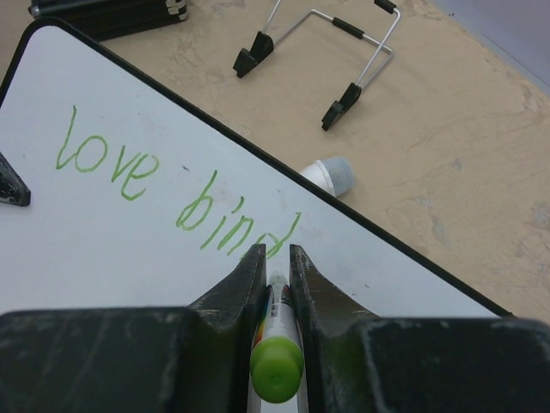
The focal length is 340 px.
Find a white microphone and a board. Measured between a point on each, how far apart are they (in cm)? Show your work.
White microphone: pixel (331, 174), depth ≈ 36.4 cm
Board: pixel (153, 198), depth ≈ 24.7 cm
Offset in the image plane ≈ 15.0 cm
Depth offset = 36.4 − 24.7 = 11.7 cm
Distance = √(offset in the image plane² + depth offset²) = √(15.0² + 11.7²) = 19.0 cm
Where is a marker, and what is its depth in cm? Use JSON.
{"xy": [278, 356], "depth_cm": 7.5}
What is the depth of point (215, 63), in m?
0.49
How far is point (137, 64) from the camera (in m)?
0.49
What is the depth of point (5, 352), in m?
0.03
